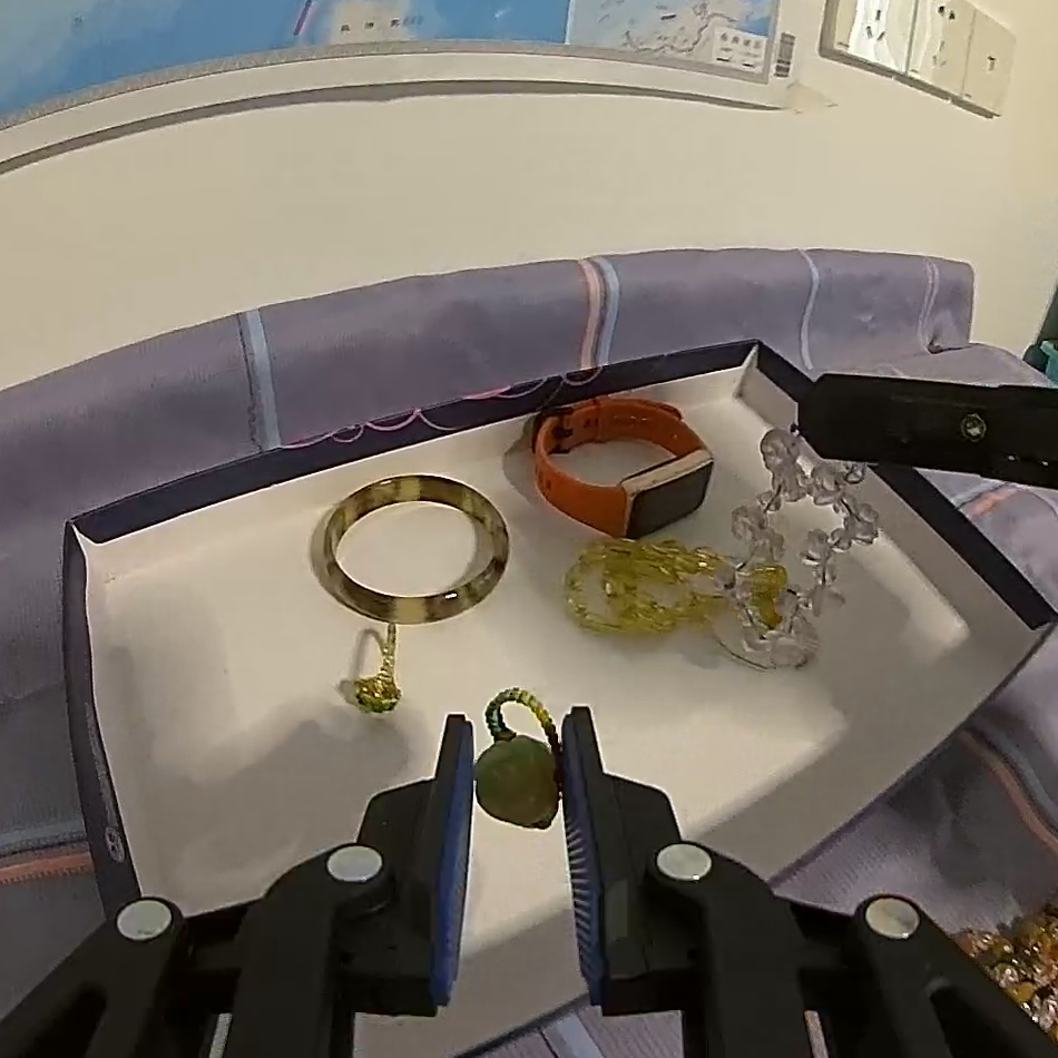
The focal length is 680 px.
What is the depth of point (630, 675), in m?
0.204
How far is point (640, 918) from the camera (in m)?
0.074
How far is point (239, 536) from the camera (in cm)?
22.5
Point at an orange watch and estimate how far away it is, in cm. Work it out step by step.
Pixel: (666, 492)
Edges: (535, 467), (712, 467)
Apparent size = 712 - 535 = 177 px
True size: about 6.4 cm
Distance from the camera = focal length * true size / apparent size = 680 * 6.4 / 177 = 24.6 cm
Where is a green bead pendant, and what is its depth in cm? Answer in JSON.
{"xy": [518, 773], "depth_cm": 12.4}
